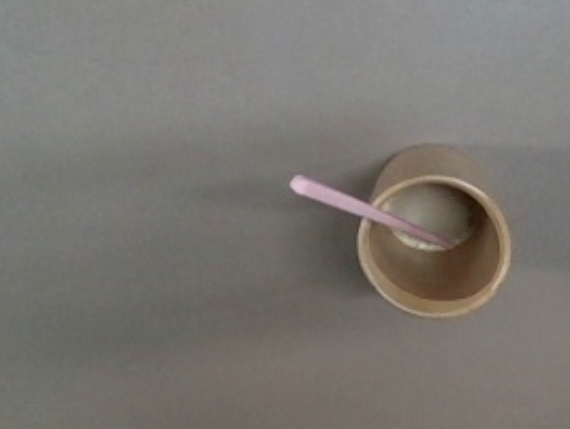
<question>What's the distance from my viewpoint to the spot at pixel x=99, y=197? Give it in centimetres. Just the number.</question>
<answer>59.3</answer>
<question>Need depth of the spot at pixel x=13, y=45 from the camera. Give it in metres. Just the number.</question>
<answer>0.579</answer>
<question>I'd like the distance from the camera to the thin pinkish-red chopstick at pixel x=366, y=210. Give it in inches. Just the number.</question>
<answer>16.5</answer>
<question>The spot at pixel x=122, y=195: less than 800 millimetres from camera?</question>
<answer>Yes.</answer>
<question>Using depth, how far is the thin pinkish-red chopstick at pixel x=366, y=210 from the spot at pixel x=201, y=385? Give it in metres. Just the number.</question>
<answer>0.253</answer>
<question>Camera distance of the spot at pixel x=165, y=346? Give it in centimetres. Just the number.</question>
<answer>61.1</answer>
